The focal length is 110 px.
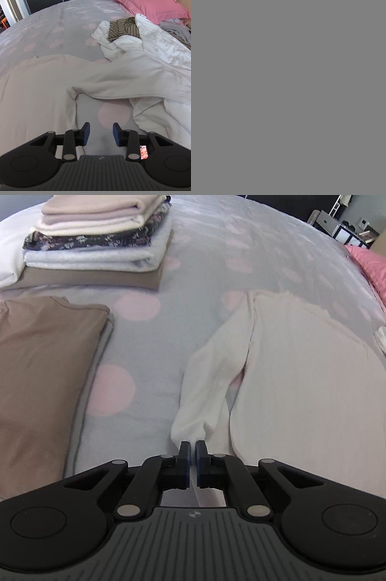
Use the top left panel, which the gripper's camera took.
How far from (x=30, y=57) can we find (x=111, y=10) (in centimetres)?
61.9

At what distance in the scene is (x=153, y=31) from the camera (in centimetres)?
31.7

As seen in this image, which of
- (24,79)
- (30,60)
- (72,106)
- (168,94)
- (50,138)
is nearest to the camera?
(50,138)

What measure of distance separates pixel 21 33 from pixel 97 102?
85.5 centimetres

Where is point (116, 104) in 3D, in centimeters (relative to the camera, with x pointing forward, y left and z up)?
(26.2, -5.1, -2.1)

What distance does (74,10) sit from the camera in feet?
2.187

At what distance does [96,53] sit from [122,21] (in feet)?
0.691

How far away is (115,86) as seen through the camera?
0.252 metres

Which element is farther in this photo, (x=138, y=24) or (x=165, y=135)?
(x=138, y=24)

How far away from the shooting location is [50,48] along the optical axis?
41.6 cm

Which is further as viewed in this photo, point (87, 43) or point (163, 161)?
point (87, 43)

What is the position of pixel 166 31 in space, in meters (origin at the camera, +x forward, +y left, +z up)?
(0.359, -0.316, 0.295)

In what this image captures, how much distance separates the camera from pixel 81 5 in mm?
742

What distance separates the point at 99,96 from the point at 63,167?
0.723ft

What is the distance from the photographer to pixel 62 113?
0.836 ft

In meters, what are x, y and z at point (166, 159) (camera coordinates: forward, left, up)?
(0.045, -0.041, -0.037)

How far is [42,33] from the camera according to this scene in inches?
20.49

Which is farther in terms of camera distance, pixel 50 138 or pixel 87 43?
pixel 87 43

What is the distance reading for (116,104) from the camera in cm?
26.2

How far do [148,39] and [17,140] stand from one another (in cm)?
49.5

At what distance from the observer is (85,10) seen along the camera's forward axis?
25.19 inches

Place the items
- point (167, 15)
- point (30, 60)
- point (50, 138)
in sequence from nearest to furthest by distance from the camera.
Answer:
point (50, 138), point (30, 60), point (167, 15)

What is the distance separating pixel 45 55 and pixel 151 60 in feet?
1.269
